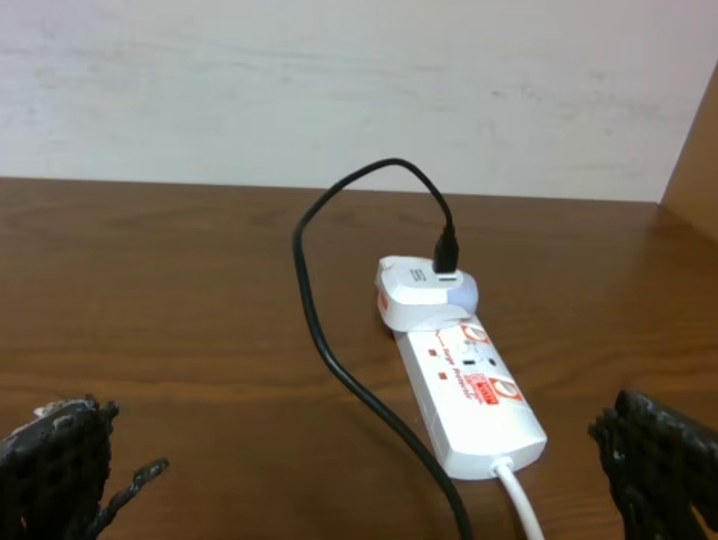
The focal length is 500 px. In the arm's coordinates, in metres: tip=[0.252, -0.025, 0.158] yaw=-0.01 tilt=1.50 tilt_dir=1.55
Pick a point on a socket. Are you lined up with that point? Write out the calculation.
Socket: at (474, 390)
Where the gripper would land if it went straight down: below the picture
Offset right in the picture: about 0.090 m
Offset up in the picture: about 0.167 m
Picture right, in the arm's axes = (cos(yaw), sin(yaw)) = (cos(-0.01), sin(-0.01)) = (1.000, -0.010)
Picture up, in the arm's axes = (-sin(yaw), cos(yaw)) = (0.010, 1.000)
Move = offset right * picture right + offset up * picture up = 0.090 * (1.000, -0.010) + 0.167 * (0.010, 1.000) = (0.092, 0.166) m
Target = tip + move = (0.252, -0.025) + (0.092, 0.166) = (0.344, 0.141) m
Distance to move = sqrt(0.092^2 + 0.166^2) = 0.190 m
Lined up (within 0.02 m)? 0.190 >= 0.02, so no
